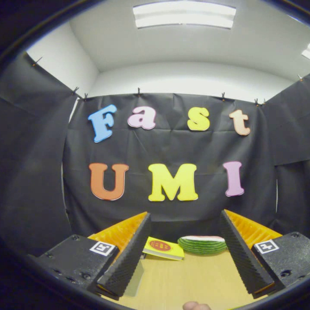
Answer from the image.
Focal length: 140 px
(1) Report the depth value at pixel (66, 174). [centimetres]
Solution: 96.2cm.
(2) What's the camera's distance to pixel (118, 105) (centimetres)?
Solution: 107.0cm.
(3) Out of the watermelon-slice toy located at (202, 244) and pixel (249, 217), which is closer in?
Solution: The watermelon-slice toy located at (202, 244).
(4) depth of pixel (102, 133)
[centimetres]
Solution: 101.7cm.
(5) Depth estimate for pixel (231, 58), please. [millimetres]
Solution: 1214mm.
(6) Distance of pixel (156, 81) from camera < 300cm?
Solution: Yes.
